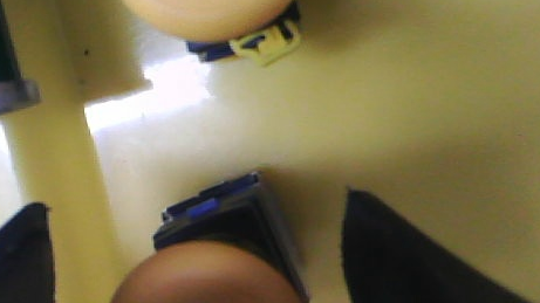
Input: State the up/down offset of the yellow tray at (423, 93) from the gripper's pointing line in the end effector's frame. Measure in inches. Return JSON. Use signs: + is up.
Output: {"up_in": 0.4}
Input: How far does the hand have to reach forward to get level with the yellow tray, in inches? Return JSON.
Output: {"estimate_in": 2.4}
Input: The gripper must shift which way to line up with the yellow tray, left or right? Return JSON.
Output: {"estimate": "right"}
